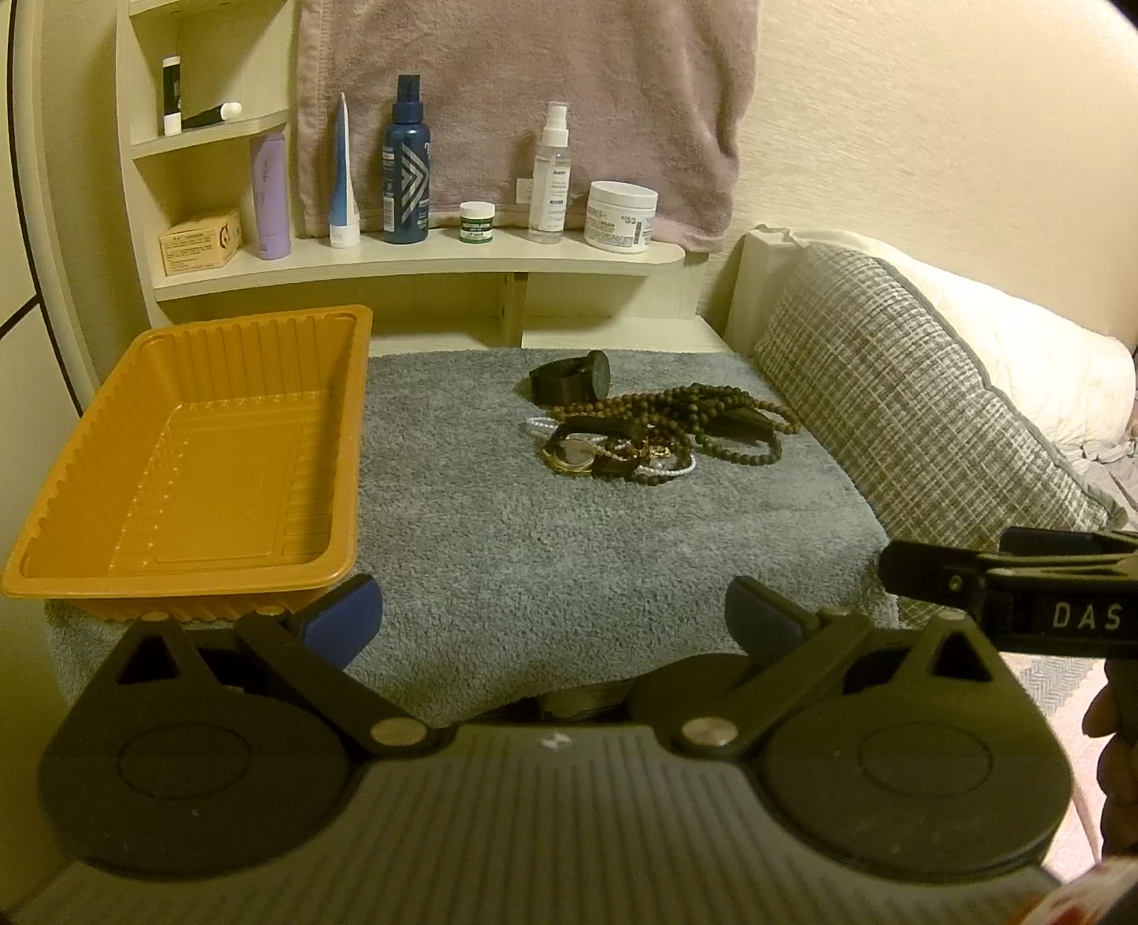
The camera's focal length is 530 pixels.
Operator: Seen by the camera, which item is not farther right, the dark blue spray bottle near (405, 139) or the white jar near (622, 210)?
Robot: the dark blue spray bottle
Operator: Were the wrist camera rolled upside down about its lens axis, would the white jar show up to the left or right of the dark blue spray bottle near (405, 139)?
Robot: left
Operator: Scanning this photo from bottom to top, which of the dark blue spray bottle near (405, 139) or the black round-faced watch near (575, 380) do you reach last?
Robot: the dark blue spray bottle
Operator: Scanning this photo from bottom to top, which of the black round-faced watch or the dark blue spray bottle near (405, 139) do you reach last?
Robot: the dark blue spray bottle
